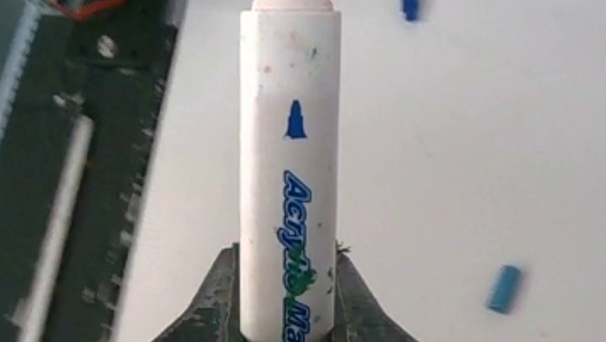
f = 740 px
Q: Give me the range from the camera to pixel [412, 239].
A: 495 millimetres
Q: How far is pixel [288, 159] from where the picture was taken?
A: 94 millimetres
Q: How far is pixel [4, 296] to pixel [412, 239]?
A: 282 millimetres
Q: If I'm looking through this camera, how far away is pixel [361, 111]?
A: 537 millimetres
